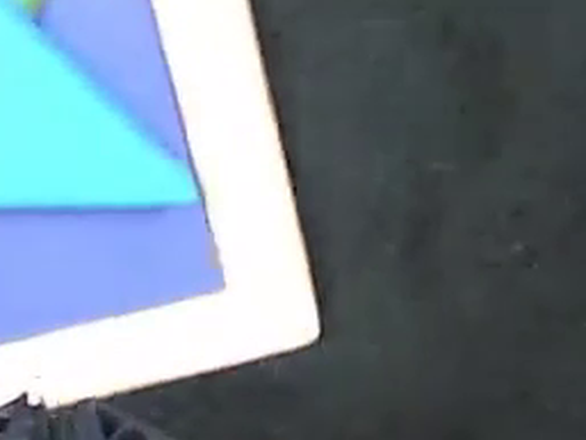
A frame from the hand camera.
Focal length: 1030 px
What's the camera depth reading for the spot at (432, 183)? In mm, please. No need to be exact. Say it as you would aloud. One hundred thirty-seven millimetres.
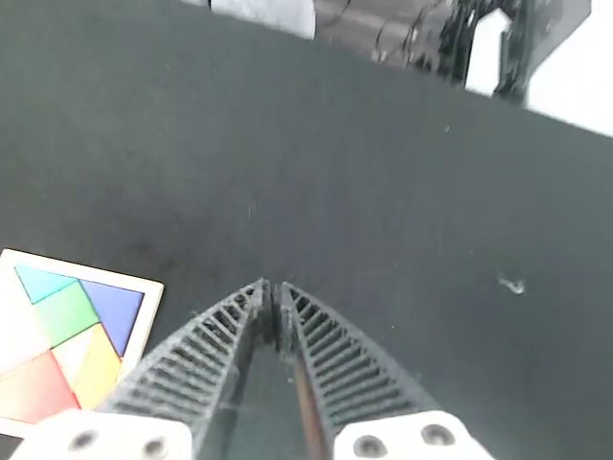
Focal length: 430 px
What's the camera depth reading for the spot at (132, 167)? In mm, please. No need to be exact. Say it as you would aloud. Three hundred sixty-six millimetres.
